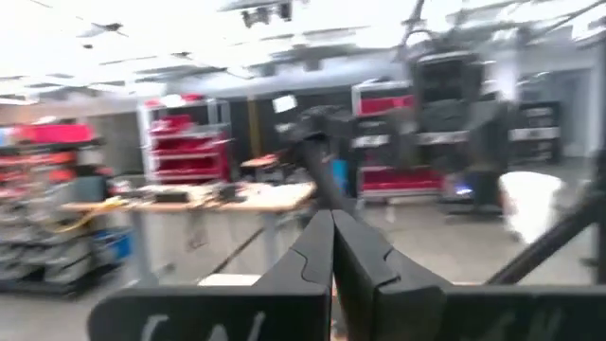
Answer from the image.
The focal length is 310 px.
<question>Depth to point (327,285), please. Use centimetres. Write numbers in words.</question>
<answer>Six centimetres</answer>
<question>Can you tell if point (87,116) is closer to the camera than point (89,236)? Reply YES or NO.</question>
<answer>NO</answer>
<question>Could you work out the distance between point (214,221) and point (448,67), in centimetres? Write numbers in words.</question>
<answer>Four hundred ten centimetres</answer>
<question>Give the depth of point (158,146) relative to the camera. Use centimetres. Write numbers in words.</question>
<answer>Four hundred fifty-two centimetres</answer>
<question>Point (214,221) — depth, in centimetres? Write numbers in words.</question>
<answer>Four hundred nine centimetres</answer>
